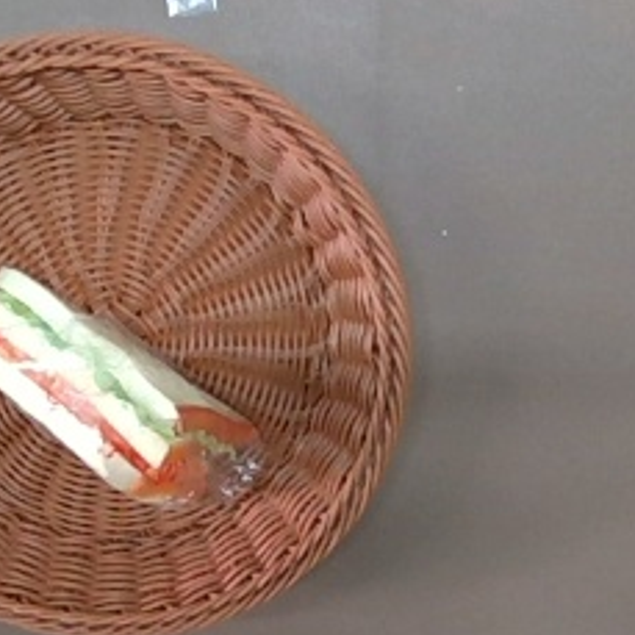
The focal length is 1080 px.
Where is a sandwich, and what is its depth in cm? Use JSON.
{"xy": [106, 389], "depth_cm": 46.7}
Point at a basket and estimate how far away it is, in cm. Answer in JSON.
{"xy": [217, 173], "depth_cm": 53.5}
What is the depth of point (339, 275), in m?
0.529
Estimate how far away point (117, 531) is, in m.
0.576
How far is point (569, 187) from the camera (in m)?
0.550
